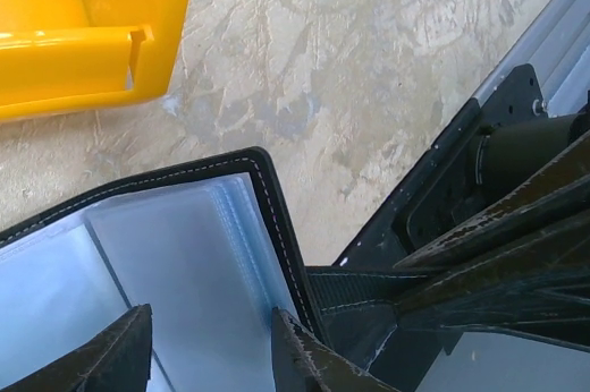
Is the closest approach of the TCP's axis to the card holder seen at <193, 239> within 2 inches? Write 1 for yes and 0 for no. 1
What's the range from the camera to the card holder seen at <193, 239>, in inches? No need to be exact. Digits only. 6
